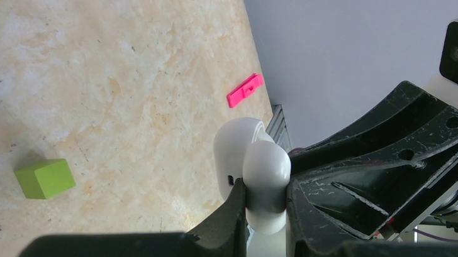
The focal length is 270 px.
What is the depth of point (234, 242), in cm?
7.9
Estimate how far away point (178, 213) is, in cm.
39.2
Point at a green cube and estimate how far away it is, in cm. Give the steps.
Position in the image: (45, 179)
Opposite edges: (39, 162), (51, 196)
Apparent size = √((51 - 39)² + (196 - 162)²) = 36 px
True size ≈ 2.9 cm
Distance from the camera = focal length × true size / apparent size = 270 × 2.9 / 36 = 21.8 cm
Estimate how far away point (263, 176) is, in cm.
12.6
